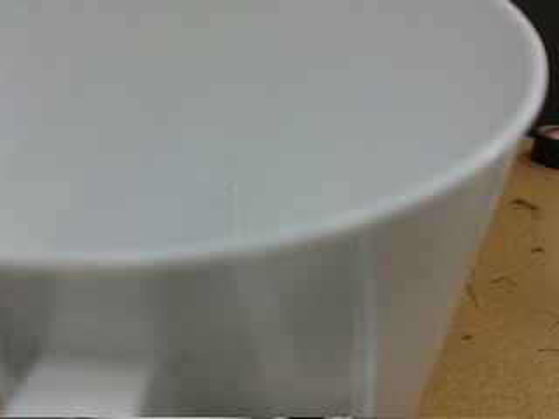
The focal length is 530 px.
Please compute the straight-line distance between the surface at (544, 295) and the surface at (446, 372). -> Somewhere around 18.1 cm.
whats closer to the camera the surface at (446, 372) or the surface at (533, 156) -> The surface at (446, 372) is nearer.
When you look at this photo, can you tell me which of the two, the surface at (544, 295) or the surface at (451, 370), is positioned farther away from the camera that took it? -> The surface at (544, 295) sits farther back.
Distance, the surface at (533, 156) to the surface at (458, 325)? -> Just about 52.3 cm.
